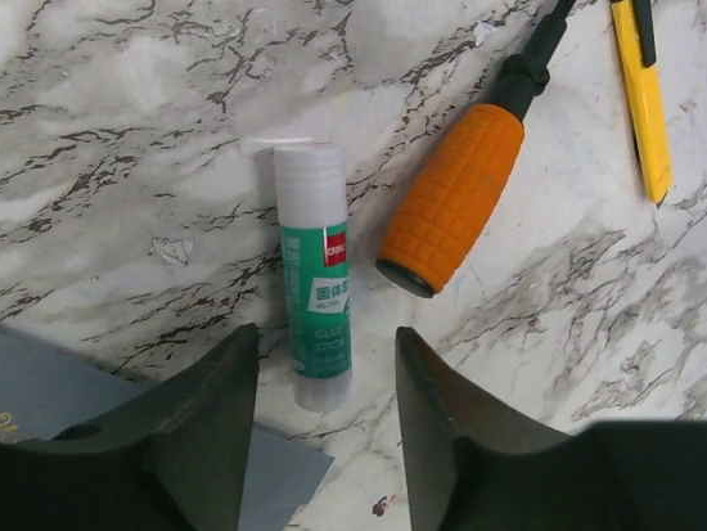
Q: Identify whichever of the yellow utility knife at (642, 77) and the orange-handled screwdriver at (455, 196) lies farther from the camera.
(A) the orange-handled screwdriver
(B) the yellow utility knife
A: (B) the yellow utility knife
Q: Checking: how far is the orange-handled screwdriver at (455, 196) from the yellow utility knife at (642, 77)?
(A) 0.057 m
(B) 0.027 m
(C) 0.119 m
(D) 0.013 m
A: (C) 0.119 m
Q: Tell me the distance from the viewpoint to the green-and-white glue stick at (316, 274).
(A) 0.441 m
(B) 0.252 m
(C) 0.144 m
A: (C) 0.144 m
